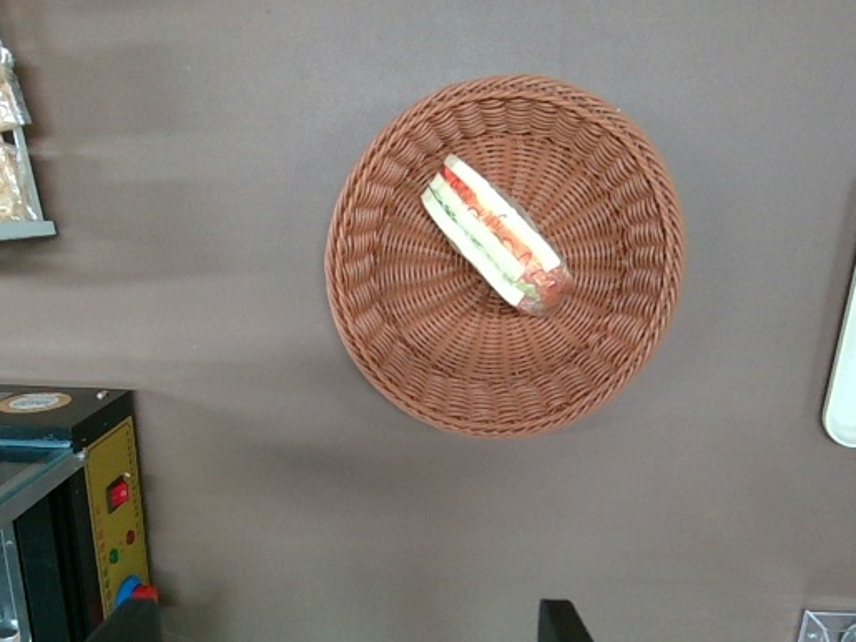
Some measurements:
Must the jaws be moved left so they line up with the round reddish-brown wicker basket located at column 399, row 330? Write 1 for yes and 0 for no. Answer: 0
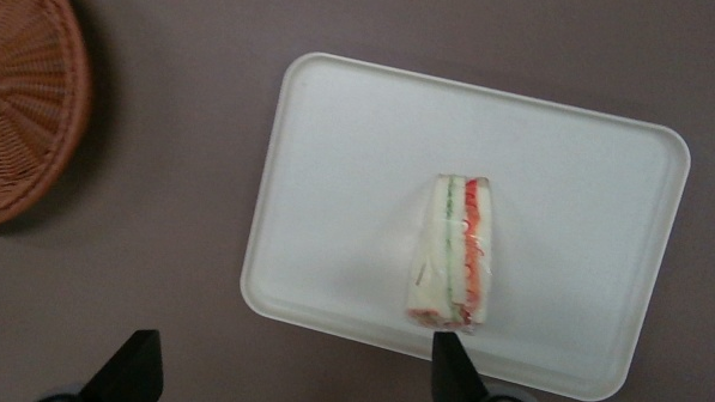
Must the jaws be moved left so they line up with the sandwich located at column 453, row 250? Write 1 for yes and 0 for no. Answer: 0
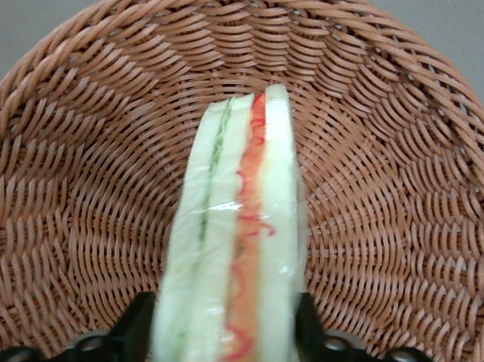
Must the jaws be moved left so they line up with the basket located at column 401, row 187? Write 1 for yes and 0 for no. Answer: 0
